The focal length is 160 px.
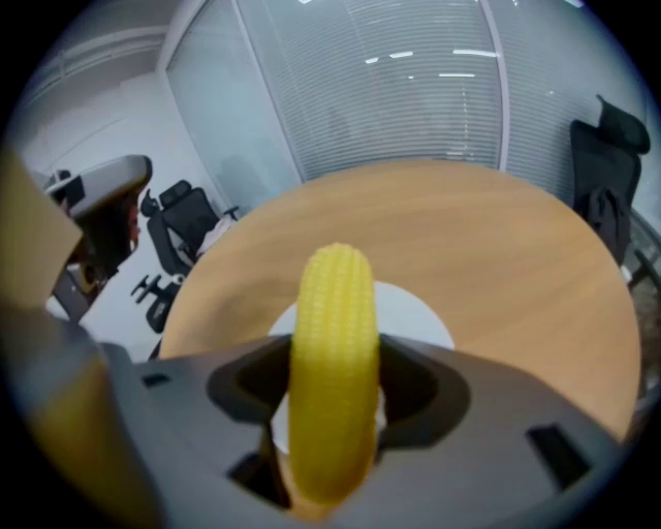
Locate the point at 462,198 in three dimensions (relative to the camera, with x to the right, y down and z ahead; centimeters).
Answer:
(24.6, -11.8, 23.6)

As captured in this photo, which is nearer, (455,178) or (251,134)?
(455,178)

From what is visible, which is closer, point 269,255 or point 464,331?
point 464,331

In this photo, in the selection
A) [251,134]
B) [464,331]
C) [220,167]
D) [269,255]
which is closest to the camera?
[464,331]

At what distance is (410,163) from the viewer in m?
0.523

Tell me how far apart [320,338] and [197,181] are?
78.16 inches

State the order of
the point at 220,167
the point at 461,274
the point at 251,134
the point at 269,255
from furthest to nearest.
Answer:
the point at 220,167 > the point at 251,134 > the point at 269,255 > the point at 461,274

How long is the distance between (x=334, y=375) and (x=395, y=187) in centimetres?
39.9

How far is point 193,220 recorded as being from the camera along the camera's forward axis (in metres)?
1.147

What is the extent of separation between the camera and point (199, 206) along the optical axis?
3.965 feet

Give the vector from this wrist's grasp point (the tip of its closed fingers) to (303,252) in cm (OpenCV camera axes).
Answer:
(-4.1, -6.6, 13.4)

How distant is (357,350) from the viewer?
2.94 inches

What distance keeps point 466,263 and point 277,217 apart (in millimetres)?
430

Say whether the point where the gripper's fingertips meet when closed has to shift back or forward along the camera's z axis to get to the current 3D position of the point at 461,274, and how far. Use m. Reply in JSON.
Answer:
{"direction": "forward", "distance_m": 0.026}

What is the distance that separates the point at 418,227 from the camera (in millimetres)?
207

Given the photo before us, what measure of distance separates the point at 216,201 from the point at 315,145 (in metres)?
1.355

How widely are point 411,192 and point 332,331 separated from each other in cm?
34.2

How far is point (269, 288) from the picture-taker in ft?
0.649

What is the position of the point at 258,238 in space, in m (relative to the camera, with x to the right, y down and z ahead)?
(-0.174, -0.053, 0.340)

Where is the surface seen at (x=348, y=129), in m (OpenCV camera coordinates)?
(0.072, -0.627, 0.612)

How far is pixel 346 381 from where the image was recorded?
0.068m

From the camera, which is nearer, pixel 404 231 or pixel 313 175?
pixel 404 231

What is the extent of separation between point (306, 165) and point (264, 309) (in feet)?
3.016

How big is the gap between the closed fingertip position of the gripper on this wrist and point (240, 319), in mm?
127

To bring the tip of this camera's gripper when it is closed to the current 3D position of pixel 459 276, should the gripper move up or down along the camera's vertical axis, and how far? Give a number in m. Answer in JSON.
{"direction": "up", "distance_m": 0.037}

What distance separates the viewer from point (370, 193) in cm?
35.6

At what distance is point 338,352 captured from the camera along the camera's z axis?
0.073 m
